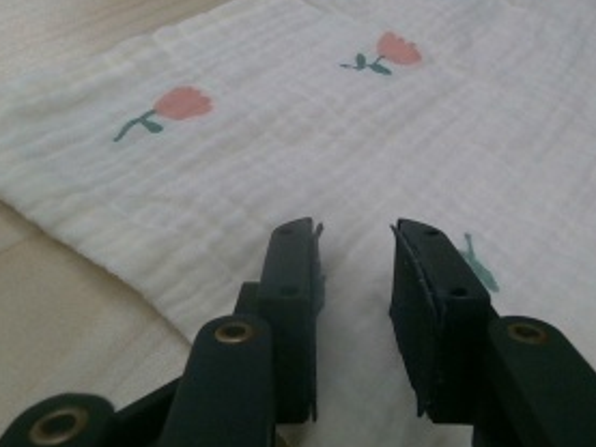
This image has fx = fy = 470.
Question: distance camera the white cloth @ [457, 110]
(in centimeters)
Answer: 15.9 cm.

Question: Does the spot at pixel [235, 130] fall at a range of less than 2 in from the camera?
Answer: No.

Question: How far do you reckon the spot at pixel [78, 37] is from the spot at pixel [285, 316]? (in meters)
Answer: 0.130 m.

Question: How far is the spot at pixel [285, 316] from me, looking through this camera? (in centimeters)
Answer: 7.3 cm.

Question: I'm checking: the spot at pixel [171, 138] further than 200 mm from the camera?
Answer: No.

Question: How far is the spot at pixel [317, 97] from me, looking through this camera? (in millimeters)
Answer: 153 mm.

